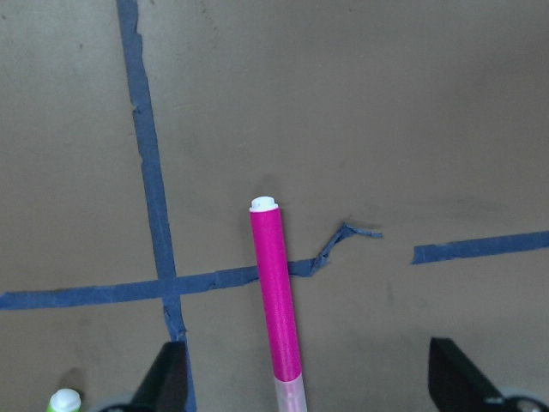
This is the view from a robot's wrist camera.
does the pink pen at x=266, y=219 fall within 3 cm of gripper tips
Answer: nope
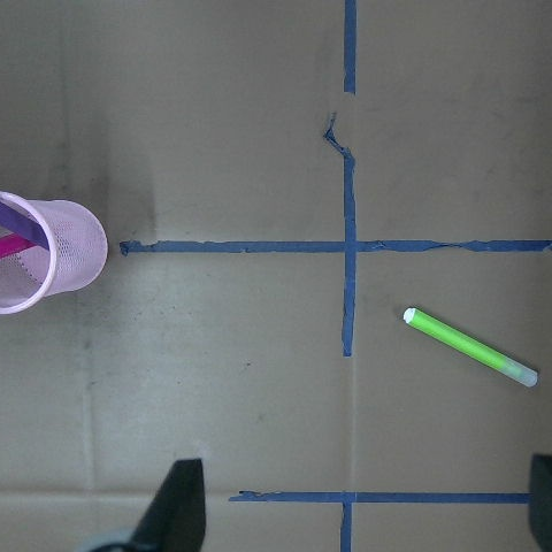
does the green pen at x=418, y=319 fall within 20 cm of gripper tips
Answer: nope
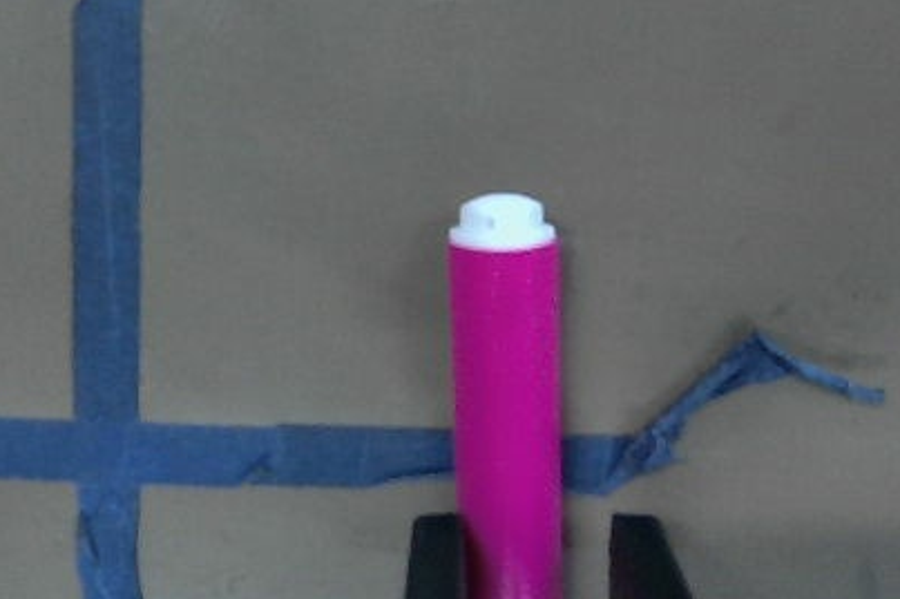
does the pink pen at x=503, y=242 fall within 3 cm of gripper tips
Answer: nope
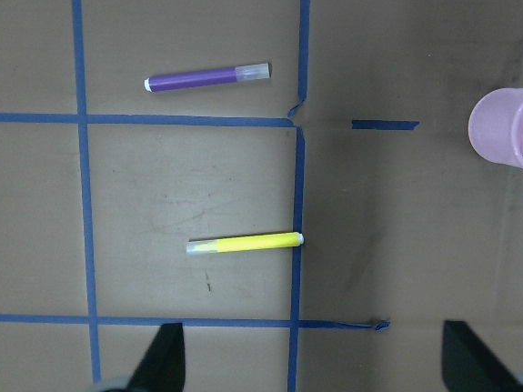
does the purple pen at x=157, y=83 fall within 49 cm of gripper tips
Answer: yep
